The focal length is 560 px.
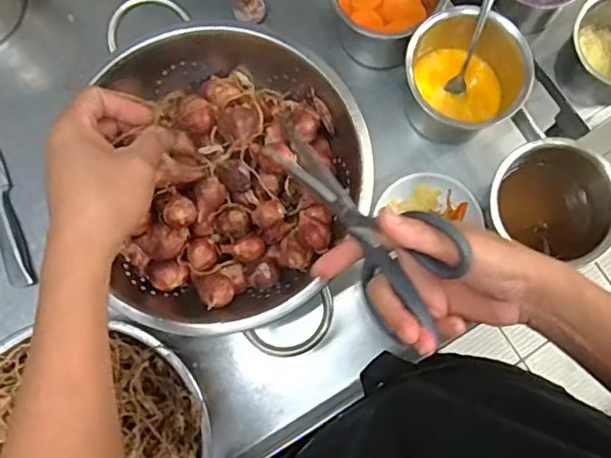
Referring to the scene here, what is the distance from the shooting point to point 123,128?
440 mm

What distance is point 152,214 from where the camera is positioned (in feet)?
1.67

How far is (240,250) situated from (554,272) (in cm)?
26.9

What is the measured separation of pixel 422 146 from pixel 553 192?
0.14 metres

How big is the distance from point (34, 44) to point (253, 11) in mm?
272

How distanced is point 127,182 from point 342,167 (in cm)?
21.5

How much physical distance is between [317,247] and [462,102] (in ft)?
0.75

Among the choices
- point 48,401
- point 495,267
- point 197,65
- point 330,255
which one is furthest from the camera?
point 197,65

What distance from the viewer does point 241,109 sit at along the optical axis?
50.2cm

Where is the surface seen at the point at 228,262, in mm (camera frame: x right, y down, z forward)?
(-70, 31, 528)

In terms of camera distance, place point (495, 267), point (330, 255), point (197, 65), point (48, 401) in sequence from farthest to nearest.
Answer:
point (197, 65) > point (330, 255) > point (495, 267) > point (48, 401)

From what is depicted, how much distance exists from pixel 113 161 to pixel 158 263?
0.482ft

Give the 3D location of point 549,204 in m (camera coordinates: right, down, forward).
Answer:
(0.254, -0.025, 0.568)

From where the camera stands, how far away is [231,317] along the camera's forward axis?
523mm

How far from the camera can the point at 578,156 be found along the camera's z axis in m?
0.50

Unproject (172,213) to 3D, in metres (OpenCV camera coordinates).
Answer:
(-0.112, -0.014, 0.485)

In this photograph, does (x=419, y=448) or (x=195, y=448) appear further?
(x=195, y=448)

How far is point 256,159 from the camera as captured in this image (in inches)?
20.06

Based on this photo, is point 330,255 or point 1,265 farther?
point 1,265

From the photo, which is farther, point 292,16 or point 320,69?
point 292,16

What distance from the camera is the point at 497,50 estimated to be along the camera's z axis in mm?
570

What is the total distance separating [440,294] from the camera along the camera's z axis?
41.6cm

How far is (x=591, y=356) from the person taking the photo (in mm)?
381
